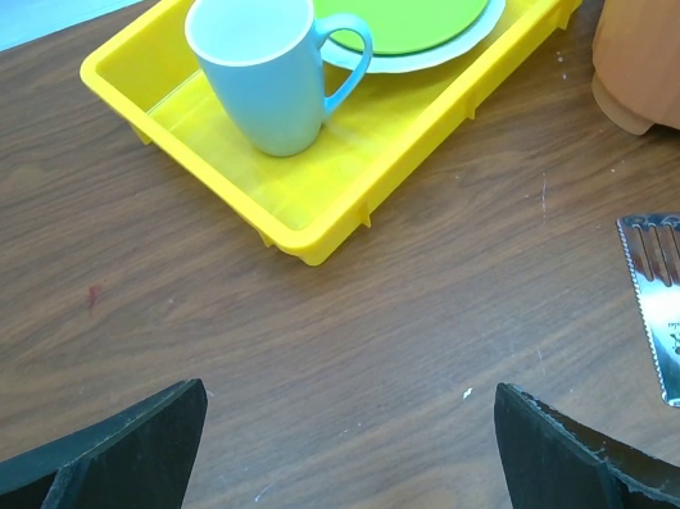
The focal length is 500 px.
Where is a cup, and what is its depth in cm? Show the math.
Location: (257, 48)
Opposite edges: (207, 78), (361, 78)
Size in the image = 361 - 207 = 154 px
Real size: about 10.7 cm
Distance from the camera = focal length * real size / size in the image = 500 * 10.7 / 154 = 34.7 cm
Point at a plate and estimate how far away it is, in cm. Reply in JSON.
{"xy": [339, 57], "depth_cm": 38.6}
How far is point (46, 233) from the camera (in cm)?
39.5
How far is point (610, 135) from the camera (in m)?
0.389
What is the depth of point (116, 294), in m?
0.371
